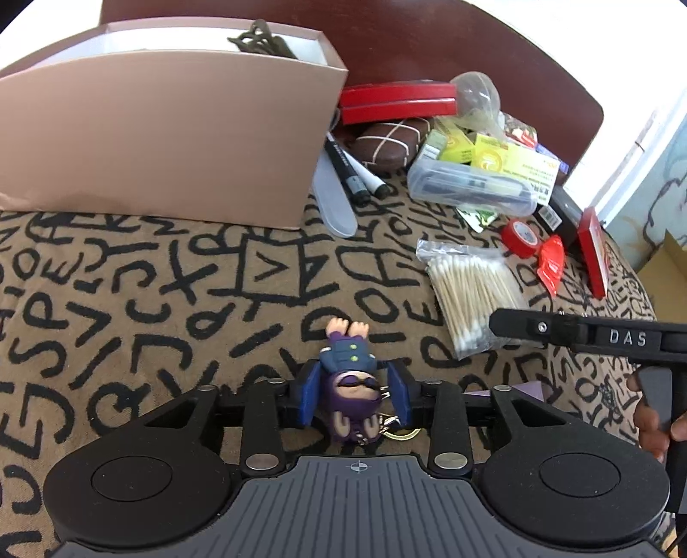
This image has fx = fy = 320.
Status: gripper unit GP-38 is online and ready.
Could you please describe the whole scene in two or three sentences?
A black gripper with blue-tipped jaws is positioned around a small figurine on a brown cloth covered in black lettering. A large pinkish-tan box stands at the upper left, and a cluster of small items, including a bag of cotton swabs and some red objects, lies at the upper right. Part of a hand and a black device are visible at the right edge.
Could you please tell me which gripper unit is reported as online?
Gripper unit GP-38.
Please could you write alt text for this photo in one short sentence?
A black robotic gripper reaches for a small toy figure on a letter-patterned cloth.
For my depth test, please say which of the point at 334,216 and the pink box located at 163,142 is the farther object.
The point at 334,216
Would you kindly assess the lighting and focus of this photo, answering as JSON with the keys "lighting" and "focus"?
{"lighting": "bright and even enough to see the objects clearly", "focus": "mostly sharp"}
